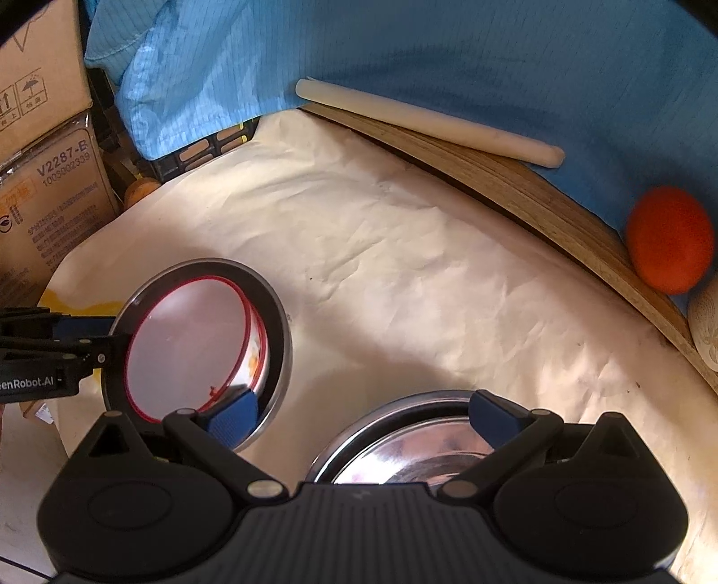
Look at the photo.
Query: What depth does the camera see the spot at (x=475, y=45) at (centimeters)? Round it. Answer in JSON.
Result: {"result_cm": 18}
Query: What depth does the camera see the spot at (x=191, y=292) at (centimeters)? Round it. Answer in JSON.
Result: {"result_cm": 17}
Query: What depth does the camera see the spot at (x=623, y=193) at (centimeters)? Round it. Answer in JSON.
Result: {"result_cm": 18}
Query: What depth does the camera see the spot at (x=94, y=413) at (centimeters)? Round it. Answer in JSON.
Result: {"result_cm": 18}
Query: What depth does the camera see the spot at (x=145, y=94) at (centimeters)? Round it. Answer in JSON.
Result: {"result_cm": 18}
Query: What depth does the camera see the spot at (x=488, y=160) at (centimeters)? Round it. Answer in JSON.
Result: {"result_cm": 22}
